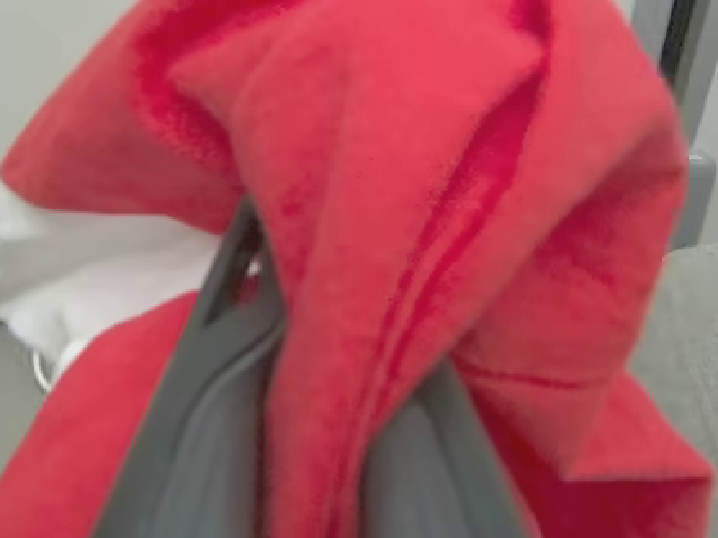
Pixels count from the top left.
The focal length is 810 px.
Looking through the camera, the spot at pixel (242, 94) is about 0.08 m away.
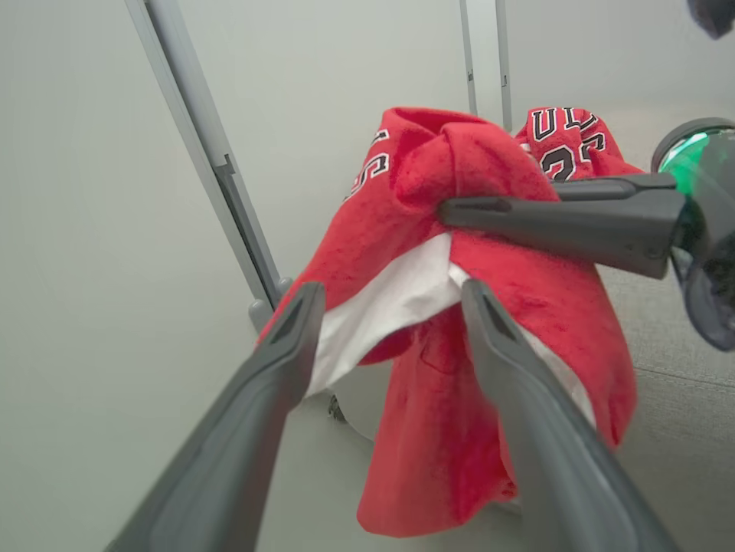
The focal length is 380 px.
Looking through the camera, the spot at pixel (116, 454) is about 0.56 m away.
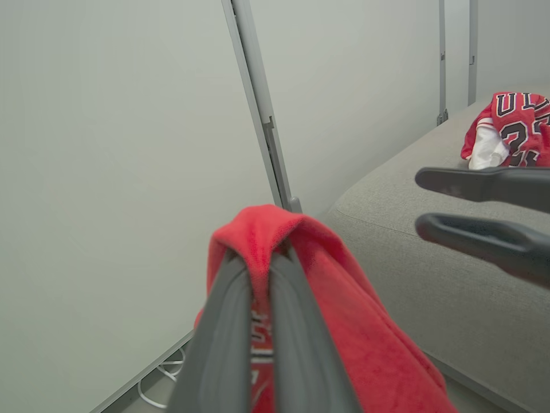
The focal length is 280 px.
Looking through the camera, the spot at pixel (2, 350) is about 0.47 m away.
